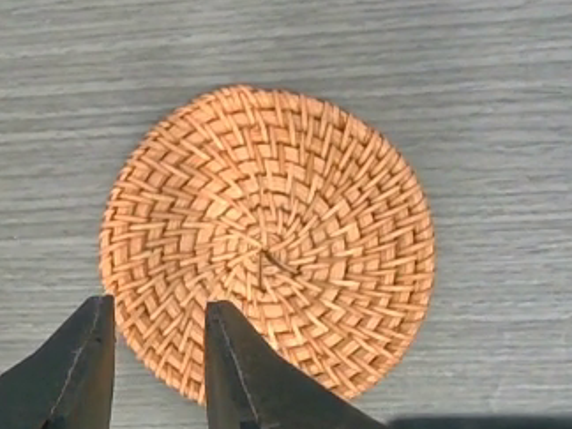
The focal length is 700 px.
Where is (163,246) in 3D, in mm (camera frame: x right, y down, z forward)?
(-37, 9, 204)

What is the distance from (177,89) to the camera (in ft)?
0.688

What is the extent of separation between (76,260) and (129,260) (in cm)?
1.9

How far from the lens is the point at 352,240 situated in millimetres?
208

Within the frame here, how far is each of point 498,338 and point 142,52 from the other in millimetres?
137

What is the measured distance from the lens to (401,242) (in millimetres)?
209

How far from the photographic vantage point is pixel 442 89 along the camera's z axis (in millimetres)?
215

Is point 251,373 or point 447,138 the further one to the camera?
point 447,138

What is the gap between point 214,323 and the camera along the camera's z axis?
124mm

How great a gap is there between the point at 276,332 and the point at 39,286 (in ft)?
0.243

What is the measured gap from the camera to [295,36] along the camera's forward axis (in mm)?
212

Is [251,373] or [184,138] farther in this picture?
[184,138]

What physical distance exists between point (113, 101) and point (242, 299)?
0.072 m

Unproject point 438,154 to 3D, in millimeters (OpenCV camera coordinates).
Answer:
(44, -18, 215)

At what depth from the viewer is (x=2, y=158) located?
0.675 feet

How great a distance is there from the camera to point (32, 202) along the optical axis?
0.206 meters

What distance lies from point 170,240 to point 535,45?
0.398ft

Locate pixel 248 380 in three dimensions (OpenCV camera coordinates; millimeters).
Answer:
(-5, 23, 95)

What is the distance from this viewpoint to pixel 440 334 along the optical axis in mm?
215

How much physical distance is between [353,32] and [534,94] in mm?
55
